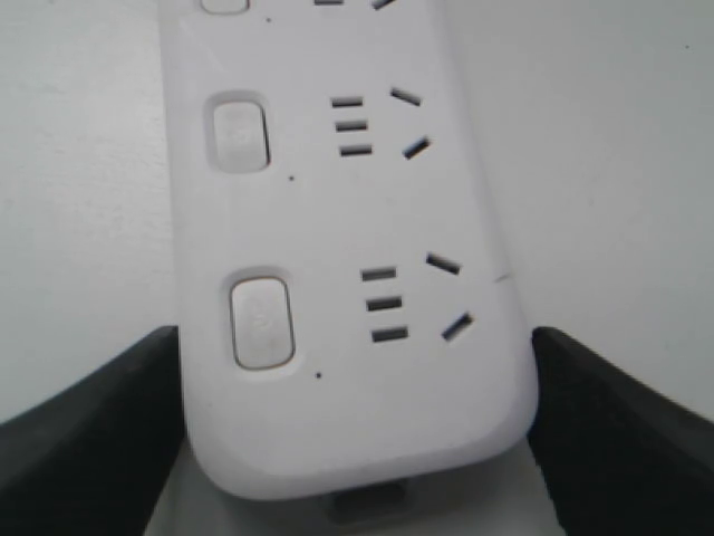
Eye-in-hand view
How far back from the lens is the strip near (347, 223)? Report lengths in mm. Around 106 mm.
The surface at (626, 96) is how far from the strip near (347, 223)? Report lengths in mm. Around 114 mm, point to point.
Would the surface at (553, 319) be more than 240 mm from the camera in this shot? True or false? False
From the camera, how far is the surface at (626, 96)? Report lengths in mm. 170 mm.
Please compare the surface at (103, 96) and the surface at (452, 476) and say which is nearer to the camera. Going with the surface at (452, 476).
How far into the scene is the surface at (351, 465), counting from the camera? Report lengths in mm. Looks like 92 mm.
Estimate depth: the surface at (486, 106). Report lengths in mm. Around 163 mm.
